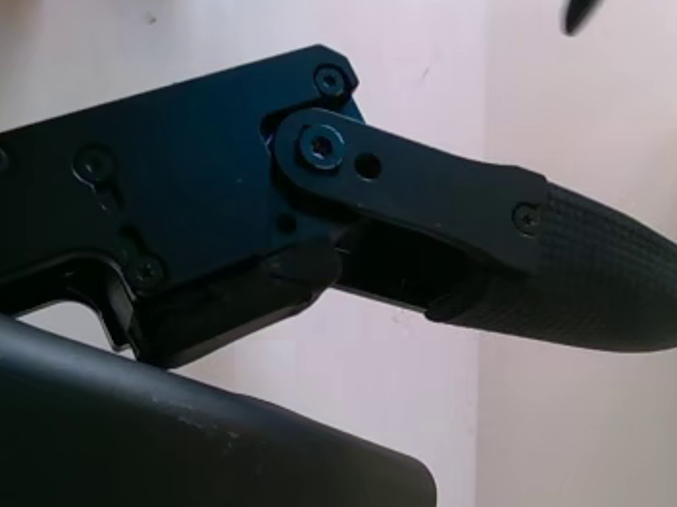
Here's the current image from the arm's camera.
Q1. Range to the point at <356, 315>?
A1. 16.1 in

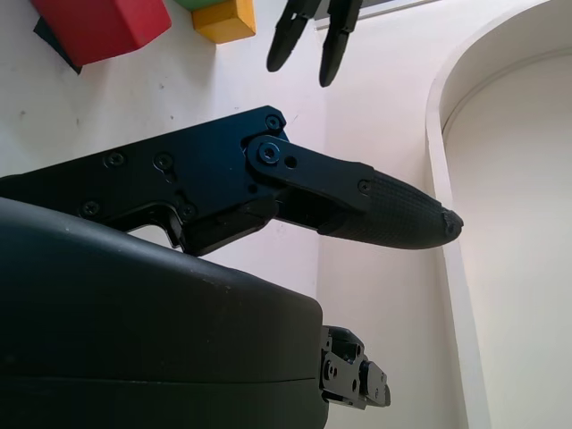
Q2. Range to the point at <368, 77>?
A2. 39.7 in

